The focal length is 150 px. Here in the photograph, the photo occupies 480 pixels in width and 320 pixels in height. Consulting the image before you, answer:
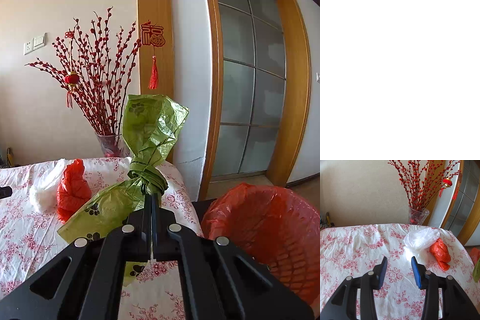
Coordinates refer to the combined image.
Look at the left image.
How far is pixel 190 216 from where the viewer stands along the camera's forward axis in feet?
0.742

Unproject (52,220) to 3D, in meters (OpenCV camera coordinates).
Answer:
(-0.186, 0.106, 0.202)

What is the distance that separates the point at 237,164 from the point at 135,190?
1.425m

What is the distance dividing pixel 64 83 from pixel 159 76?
42.2 cm

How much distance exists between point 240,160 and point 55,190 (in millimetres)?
1452

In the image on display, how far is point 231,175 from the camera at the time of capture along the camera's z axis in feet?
4.554

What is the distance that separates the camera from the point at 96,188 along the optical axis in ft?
0.935

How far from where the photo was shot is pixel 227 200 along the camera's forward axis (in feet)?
0.773

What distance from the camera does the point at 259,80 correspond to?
940 mm

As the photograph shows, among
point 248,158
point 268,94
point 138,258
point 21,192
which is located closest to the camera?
point 138,258

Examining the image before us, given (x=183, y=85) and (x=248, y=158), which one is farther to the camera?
(x=248, y=158)

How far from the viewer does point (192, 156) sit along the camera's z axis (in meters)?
0.876

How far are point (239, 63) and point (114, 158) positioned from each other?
1.153 meters

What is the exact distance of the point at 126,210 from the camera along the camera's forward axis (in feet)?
0.425

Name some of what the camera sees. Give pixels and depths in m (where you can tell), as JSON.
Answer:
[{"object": "basket", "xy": [282, 234]}, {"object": "green bag", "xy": [149, 138], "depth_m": 0.139}]

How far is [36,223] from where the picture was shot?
186mm

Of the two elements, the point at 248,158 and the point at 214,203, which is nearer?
the point at 214,203

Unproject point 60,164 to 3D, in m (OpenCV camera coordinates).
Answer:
(-0.189, 0.009, 0.243)
